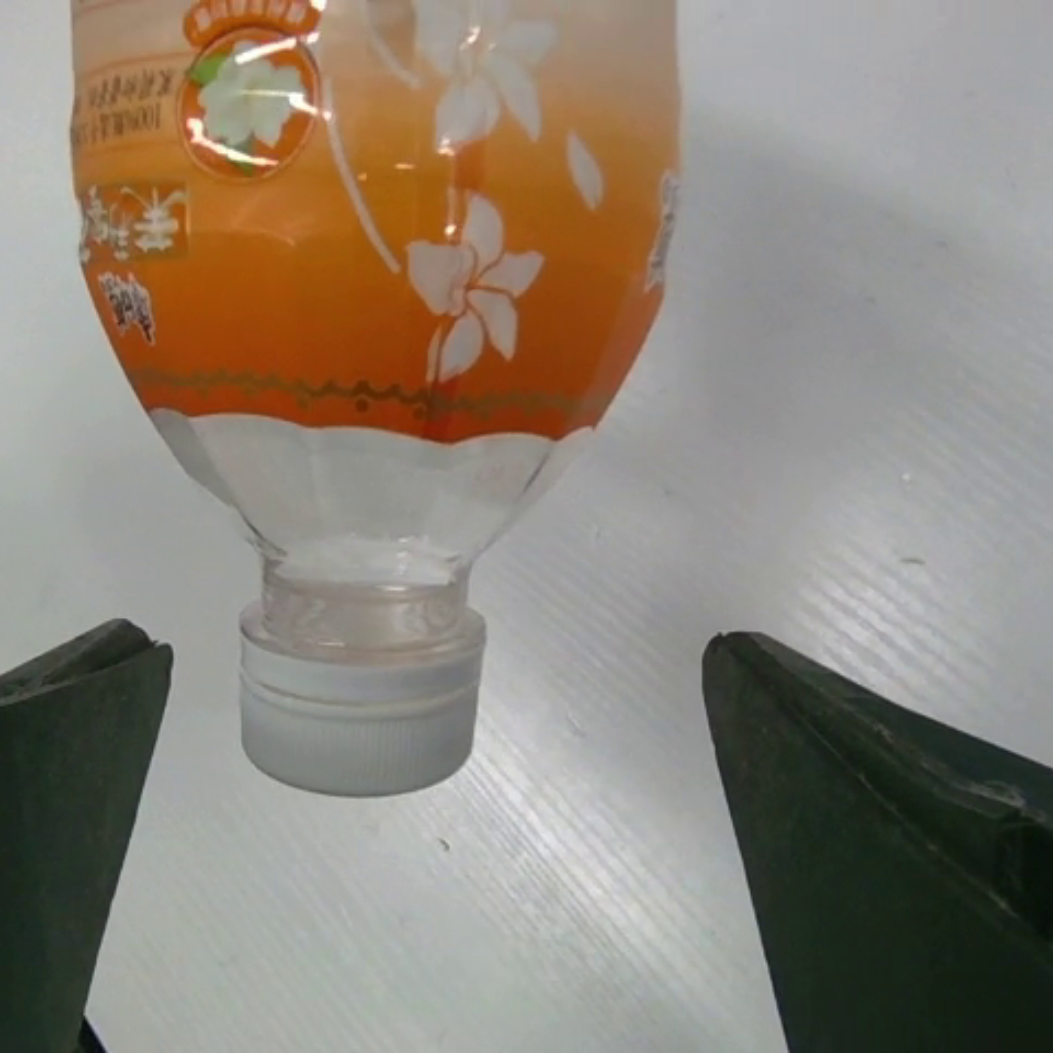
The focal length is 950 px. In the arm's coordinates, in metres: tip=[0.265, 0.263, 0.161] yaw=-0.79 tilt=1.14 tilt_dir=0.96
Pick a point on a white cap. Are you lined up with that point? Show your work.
White cap: at (354, 725)
Where the gripper would land if lowered straight down: (430, 638)
Gap right in the picture ≈ 0.007 m (measured parallel to the ground, though from here the point appears left of the landing spot)
Gap up in the picture ≈ -0.014 m
Picture right, in the arm's axes = (cos(yaw), sin(yaw)) = (cos(-0.79), sin(-0.79)) = (0.704, -0.710)
Picture up, in the arm's axes = (-sin(yaw), cos(yaw)) = (0.710, 0.704)
Move = gap right × picture right + gap up × picture up = 0.007 × (0.704, -0.710) + (-0.014) × (0.710, 0.704) = (-0.005, -0.015) m
Target = tip + move = (0.265, 0.263) + (-0.005, -0.015) = (0.260, 0.248) m
Length of the move = √((-0.005)² + (-0.015)²) = 0.016 m
Lined up (within 0.02 m)? 0.016 < 0.02, so yes
